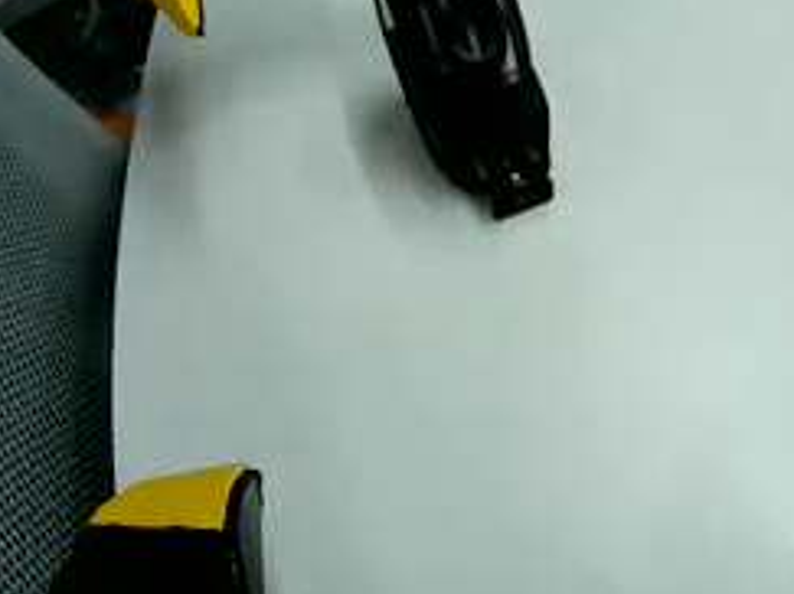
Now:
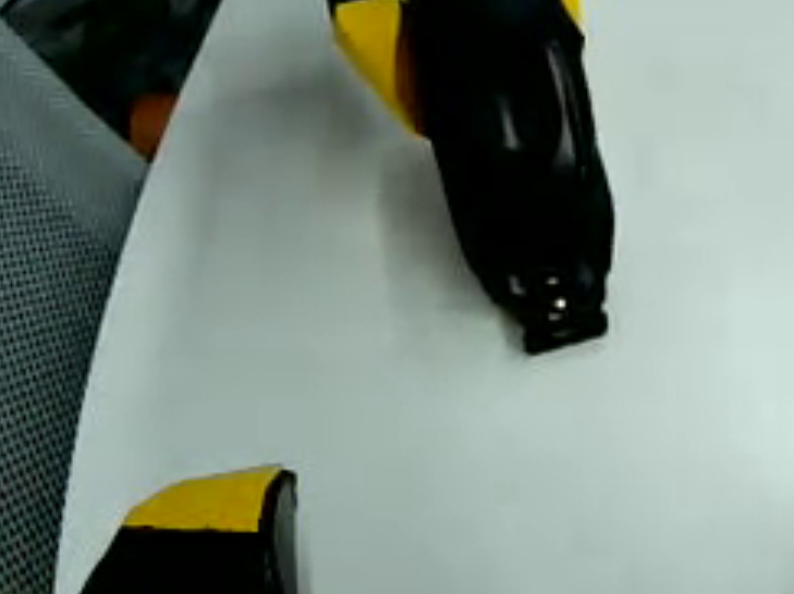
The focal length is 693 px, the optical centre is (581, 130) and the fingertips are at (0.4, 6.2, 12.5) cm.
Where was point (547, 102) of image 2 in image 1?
[495, 26]
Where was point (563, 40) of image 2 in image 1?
out of view
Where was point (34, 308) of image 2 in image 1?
[38, 281]
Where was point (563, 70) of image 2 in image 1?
[505, 2]
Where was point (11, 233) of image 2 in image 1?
[11, 215]
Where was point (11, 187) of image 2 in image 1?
[8, 174]
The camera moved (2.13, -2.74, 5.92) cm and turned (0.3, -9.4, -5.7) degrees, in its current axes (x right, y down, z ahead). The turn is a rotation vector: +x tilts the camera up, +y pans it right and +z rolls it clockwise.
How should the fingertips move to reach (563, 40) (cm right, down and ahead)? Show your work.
In image 1: out of view, so can't triangulate
Estimated depth ≈ 19.8 cm
Right of the camera = (x - centre x) · depth / focal length = (563 - 581) · 19.8 / 693 = -0.5 cm
Down from the camera = (y - centre y) · depth / focal length = (40 - 130) · 19.8 / 693 = -2.6 cm
From the fingertips = (right, down, depth) - fingertips = (-0.5, -2.6, 19.8) - (0.4, 6.2, 12.5) = (-0.9, -8.8, 7.3) cm
Is that point where the fingertips would close? no
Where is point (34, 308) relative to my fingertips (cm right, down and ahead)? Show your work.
In image 1: (38, 281)
Lens distortion: too large to triangulate
Estimated depth ≈ 20.8 cm
Right of the camera ≈ -22.0 cm
Down from the camera ≈ 7.2 cm
From the fingertips = (right, down, depth) - fingertips = (-22.0, 7.2, 20.8) - (0.4, 6.2, 12.5) = (-22.4, 1.0, 8.3) cm
Is that point where the fingertips would close? no
